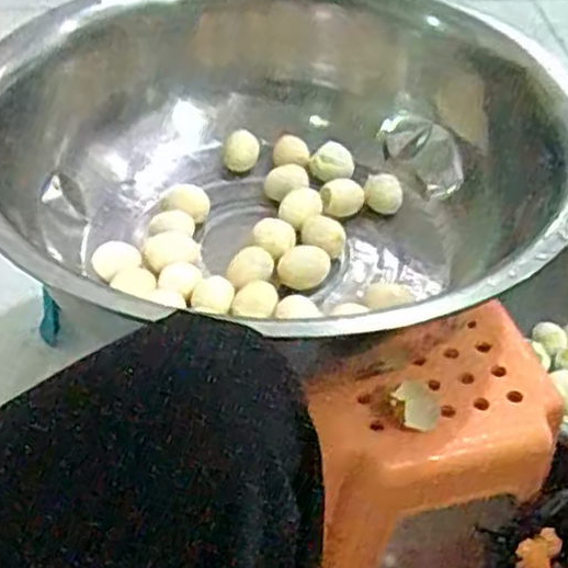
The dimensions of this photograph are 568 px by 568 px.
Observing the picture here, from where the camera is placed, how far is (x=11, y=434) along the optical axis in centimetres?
40.4

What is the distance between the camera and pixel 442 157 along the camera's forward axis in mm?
916

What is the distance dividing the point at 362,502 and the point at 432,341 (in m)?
0.159

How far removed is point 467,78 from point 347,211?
0.181 meters

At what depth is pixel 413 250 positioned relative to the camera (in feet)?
2.855

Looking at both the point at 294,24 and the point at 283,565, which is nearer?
the point at 283,565

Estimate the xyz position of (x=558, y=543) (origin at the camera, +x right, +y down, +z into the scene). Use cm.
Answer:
(24.7, 23.3, 71.7)

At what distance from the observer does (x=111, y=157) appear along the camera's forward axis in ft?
2.724

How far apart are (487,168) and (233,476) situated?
574mm

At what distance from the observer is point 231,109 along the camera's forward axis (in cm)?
95.9

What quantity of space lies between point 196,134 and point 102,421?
59.1cm

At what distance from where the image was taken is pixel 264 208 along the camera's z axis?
2.916 ft

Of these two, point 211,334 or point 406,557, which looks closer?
point 211,334

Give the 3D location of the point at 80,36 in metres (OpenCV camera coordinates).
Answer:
(-0.187, -0.224, 0.764)

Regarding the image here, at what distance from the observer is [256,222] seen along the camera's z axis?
0.871 meters

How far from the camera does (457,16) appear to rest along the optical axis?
0.896 meters

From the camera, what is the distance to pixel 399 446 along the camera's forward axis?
2.285ft

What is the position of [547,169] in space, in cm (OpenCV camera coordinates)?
(24.9, -10.5, 80.5)

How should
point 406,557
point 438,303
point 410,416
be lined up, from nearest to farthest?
point 438,303
point 410,416
point 406,557

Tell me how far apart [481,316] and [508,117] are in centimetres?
19.8

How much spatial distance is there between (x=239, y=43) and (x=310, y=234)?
9.71 inches

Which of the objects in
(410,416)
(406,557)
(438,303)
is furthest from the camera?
(406,557)

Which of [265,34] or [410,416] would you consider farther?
[265,34]
